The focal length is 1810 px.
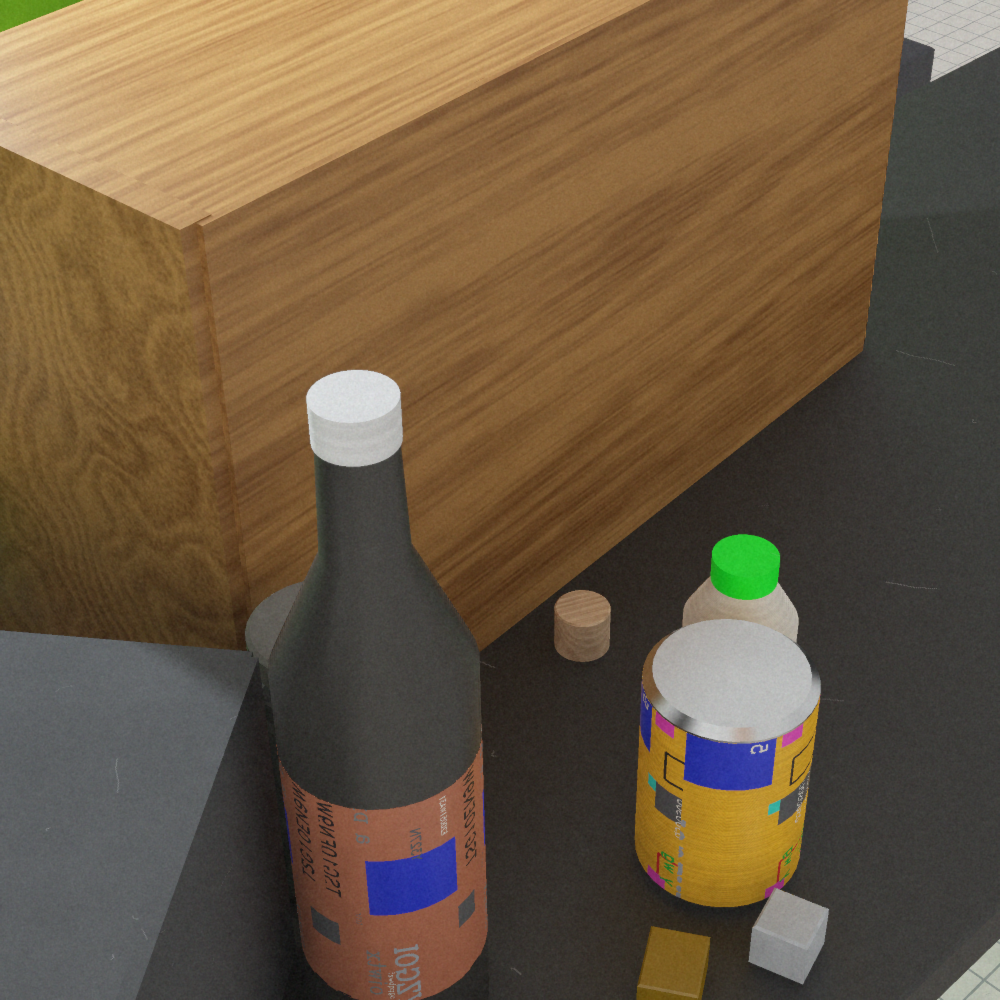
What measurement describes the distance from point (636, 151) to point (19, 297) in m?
0.294

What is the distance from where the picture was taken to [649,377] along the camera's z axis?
3.112 ft

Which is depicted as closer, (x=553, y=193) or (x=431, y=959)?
(x=431, y=959)

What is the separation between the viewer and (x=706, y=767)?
736mm

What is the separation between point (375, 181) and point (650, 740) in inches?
10.08

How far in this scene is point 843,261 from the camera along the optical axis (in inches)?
42.22

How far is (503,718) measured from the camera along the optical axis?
2.911 feet

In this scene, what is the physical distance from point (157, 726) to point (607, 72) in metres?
0.361

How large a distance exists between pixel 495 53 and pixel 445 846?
1.101ft

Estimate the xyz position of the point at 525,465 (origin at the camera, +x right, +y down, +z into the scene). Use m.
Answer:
(0.013, -0.017, 0.889)

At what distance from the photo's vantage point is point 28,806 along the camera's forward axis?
617mm

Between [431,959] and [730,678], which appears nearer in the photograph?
[431,959]

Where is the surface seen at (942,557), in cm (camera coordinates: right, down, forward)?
(24.0, 3.1, 98.1)

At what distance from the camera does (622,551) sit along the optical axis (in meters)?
0.989

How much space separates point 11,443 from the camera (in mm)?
826

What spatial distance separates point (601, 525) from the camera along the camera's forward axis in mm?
972

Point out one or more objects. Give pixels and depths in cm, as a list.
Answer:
- can (724, 761): 73.2 cm
- cube (788, 935): 74.9 cm

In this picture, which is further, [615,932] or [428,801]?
[615,932]
